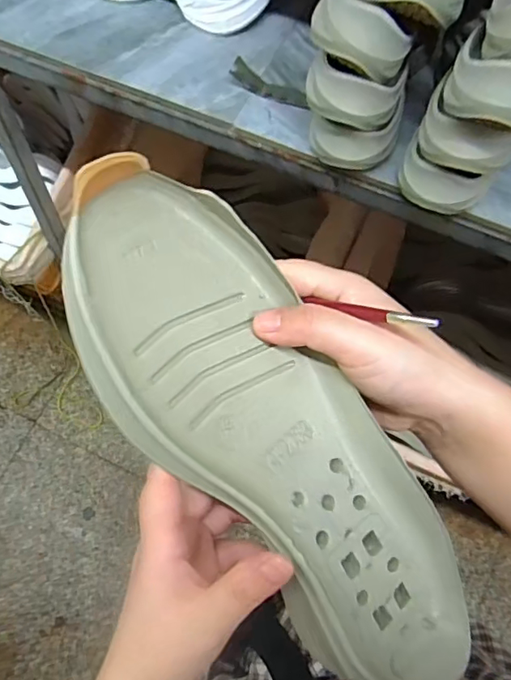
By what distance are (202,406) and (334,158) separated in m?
0.414

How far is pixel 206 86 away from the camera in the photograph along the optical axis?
0.657 m

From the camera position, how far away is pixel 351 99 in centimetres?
53.3

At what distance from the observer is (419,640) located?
28.0 centimetres

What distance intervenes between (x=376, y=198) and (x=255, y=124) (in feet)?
0.517

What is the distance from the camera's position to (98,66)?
26.26 inches

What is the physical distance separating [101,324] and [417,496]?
181 millimetres

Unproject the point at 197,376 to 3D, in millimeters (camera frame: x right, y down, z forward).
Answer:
(-29, 20, 252)

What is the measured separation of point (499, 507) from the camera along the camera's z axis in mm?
305

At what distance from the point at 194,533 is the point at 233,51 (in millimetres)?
598

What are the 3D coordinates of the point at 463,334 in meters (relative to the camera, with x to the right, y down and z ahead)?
(0.422, 0.006, 1.166)

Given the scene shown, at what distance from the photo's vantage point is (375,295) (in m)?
0.278

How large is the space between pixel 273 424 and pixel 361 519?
7.1 centimetres

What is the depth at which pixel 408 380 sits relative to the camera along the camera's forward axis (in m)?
0.263

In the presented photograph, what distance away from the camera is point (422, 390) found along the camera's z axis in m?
0.266

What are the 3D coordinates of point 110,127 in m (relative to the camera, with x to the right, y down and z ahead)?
(-0.285, -0.390, 1.060)

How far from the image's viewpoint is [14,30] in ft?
2.251

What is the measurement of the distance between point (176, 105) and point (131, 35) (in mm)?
123
